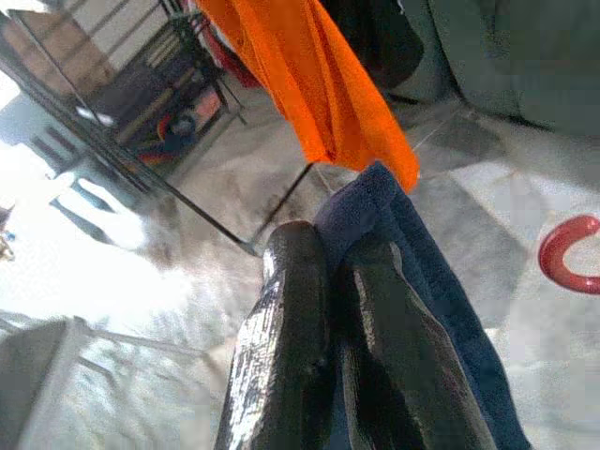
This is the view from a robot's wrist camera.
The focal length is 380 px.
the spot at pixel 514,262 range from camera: 32.1 in.
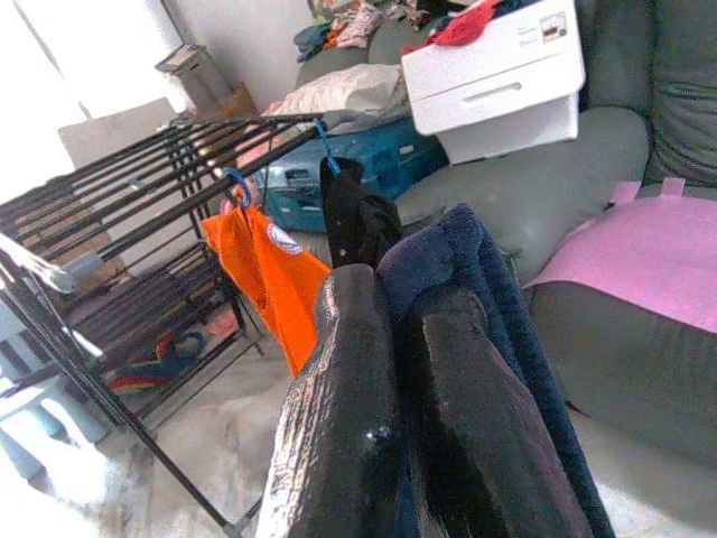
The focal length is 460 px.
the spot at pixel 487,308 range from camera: 3.7 in.
